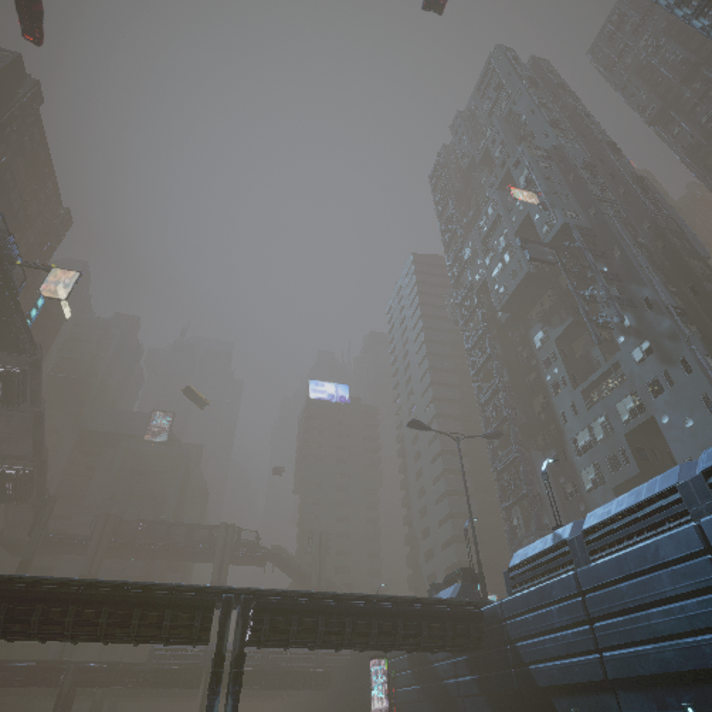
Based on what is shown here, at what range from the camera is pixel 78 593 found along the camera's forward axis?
20.2 metres

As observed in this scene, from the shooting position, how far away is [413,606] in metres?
23.8

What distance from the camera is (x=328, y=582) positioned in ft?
224

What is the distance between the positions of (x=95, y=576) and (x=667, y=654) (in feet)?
213

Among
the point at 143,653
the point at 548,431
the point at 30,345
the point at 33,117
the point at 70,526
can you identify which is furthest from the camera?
the point at 70,526

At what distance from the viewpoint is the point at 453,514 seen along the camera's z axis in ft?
201

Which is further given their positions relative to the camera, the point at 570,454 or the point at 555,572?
the point at 570,454

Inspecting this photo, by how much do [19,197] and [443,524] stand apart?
74003 millimetres

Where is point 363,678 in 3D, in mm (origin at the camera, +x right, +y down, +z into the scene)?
(681, 28471, 40859)

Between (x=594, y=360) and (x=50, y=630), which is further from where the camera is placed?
(x=594, y=360)

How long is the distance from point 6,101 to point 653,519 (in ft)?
257

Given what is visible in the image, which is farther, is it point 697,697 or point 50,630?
point 50,630

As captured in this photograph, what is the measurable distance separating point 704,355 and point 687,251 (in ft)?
47.2

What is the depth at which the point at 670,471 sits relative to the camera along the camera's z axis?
53.9 feet

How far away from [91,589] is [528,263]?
1743 inches

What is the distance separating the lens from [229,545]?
6558 centimetres

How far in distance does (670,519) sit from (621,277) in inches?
1077

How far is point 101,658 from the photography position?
214 feet

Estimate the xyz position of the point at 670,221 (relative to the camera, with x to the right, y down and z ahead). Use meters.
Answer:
(30.28, -13.00, 44.03)

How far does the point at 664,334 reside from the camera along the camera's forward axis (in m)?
33.0

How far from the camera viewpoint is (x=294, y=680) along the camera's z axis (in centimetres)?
4959

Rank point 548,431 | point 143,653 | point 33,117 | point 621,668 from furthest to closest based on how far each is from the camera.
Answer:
point 143,653, point 33,117, point 548,431, point 621,668

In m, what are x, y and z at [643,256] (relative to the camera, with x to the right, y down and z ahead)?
(23.75, -8.34, 37.80)
